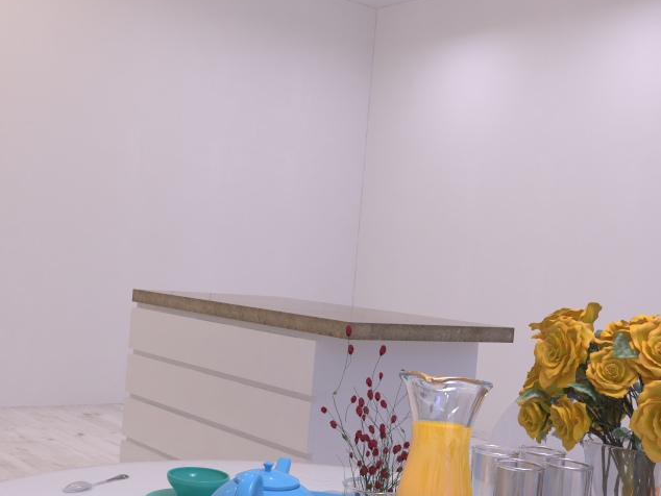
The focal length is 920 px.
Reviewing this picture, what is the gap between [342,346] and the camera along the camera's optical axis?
8.29ft

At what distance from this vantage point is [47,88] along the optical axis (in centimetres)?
536

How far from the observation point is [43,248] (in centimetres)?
537

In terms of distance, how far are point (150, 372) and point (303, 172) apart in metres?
3.66

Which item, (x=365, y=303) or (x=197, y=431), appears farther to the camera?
(x=365, y=303)

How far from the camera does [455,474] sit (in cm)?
82

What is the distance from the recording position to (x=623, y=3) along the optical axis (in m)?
5.43

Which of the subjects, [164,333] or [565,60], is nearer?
[164,333]

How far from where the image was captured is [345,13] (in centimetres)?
682

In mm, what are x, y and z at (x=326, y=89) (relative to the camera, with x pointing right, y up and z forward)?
(-30, 1149, 6735)

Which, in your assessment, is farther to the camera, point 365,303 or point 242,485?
point 365,303

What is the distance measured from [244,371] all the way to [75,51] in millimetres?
3407

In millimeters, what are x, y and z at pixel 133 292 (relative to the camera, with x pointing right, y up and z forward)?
(-699, -157, 3248)

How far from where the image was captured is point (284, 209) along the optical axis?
21.4 ft

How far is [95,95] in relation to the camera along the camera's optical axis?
5557 mm

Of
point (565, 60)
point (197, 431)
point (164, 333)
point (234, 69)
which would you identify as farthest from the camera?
point (234, 69)

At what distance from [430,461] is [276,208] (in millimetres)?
5700

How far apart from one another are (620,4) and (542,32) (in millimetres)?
535

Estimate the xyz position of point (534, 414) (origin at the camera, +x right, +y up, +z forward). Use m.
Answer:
(0.21, -0.17, 0.98)

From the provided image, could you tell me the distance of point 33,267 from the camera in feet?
17.5

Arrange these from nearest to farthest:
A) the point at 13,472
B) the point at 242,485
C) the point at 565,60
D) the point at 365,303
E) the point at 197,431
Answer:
the point at 242,485
the point at 197,431
the point at 13,472
the point at 565,60
the point at 365,303

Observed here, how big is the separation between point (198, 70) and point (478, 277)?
2.27 metres

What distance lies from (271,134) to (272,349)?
13.0ft
